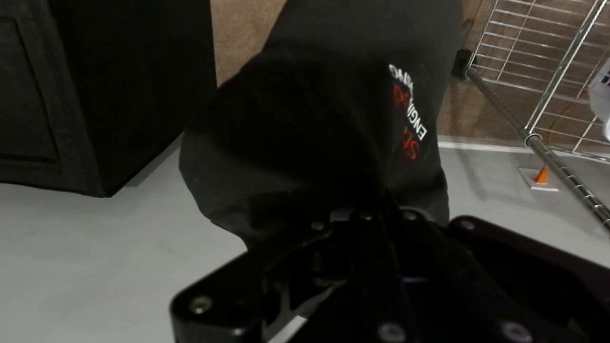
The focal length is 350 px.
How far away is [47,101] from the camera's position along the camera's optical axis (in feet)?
2.11

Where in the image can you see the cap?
(305, 119)

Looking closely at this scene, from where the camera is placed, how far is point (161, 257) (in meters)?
0.79

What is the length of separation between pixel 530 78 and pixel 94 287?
50.90 inches

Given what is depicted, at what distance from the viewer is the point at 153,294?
703 millimetres

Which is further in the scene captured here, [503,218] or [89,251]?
[503,218]

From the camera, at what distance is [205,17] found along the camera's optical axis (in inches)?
45.06

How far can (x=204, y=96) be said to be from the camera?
119.7cm

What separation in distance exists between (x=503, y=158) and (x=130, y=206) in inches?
47.36

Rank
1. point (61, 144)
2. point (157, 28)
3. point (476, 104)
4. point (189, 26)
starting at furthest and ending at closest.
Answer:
point (476, 104) → point (189, 26) → point (157, 28) → point (61, 144)

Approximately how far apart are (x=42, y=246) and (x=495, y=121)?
1.41 m

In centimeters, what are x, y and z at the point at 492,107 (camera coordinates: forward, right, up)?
(123.7, 65.3, 22.9)

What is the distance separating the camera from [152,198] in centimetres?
95.7

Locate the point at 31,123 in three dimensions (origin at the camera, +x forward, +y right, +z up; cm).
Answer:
(67.4, -53.1, 9.4)

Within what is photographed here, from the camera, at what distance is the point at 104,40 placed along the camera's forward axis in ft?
2.27

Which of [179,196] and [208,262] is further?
[179,196]

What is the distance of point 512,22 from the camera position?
3.326 ft

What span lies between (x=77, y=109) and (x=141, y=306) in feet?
1.29
